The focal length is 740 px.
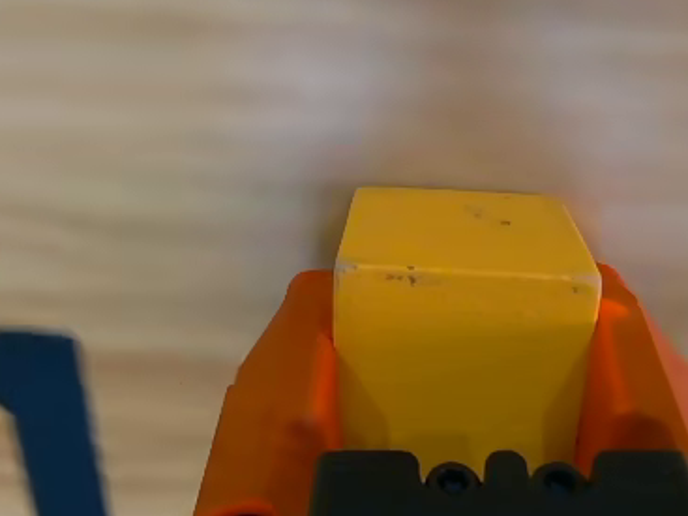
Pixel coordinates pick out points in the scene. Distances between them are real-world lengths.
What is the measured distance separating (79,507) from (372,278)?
0.382 ft

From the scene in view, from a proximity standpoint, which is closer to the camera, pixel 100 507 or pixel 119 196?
pixel 119 196

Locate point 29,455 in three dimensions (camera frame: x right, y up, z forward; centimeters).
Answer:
(-7.4, -4.7, 18.2)

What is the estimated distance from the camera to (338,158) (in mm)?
145

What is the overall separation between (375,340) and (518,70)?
0.189 ft

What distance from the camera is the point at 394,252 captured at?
0.382ft

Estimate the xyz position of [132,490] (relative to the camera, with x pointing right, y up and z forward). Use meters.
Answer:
(-0.051, -0.056, 0.183)

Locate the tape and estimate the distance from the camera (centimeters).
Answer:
[44,424], 17.8 centimeters

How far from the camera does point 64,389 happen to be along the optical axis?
0.174m

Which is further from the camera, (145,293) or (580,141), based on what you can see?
(145,293)

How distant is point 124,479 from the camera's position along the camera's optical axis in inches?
7.16

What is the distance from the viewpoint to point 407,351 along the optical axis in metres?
0.117

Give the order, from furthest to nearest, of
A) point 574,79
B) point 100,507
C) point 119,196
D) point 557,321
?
1. point 100,507
2. point 119,196
3. point 574,79
4. point 557,321

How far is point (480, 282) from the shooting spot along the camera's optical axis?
0.111m

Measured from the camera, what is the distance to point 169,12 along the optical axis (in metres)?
0.138

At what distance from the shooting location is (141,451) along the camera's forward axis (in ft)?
0.584

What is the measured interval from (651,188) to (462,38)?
0.047 meters

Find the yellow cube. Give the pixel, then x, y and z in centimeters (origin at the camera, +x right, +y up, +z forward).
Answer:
(463,329), at (1.9, -1.1, 11.5)
